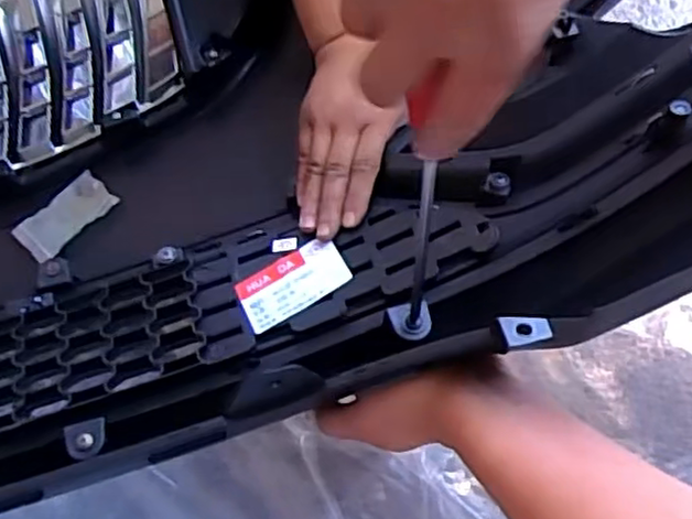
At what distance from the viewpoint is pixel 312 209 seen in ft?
1.742

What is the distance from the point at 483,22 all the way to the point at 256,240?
0.342 m

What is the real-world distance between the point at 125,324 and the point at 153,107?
21.2 cm

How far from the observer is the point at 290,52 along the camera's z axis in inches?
25.93

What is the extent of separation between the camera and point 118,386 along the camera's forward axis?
505 mm

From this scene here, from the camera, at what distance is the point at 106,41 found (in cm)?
68.1

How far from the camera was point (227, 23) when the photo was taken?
2.103 ft

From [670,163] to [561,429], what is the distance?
0.163m

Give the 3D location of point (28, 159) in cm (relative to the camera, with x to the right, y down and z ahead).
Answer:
(-27.3, -8.6, 65.4)

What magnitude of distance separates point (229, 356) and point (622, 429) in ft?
0.984

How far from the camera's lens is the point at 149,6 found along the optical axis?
0.690 m

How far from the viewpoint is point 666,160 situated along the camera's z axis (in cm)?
42.8

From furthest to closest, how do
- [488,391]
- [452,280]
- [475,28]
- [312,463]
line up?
1. [312,463]
2. [452,280]
3. [488,391]
4. [475,28]

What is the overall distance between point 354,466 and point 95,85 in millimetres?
403

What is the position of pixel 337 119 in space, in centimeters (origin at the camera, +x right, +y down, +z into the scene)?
(-0.6, -9.9, 53.5)

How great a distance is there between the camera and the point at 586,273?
1.489 ft

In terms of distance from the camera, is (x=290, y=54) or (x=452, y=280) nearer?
(x=452, y=280)

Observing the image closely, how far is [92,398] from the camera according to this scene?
50.3cm

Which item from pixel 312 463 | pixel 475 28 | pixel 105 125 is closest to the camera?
pixel 475 28

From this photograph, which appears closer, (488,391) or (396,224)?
(488,391)

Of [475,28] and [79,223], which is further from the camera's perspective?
[79,223]

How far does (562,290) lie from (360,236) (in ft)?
0.461

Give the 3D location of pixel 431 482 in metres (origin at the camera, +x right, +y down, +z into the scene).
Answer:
(0.060, 0.156, 0.523)
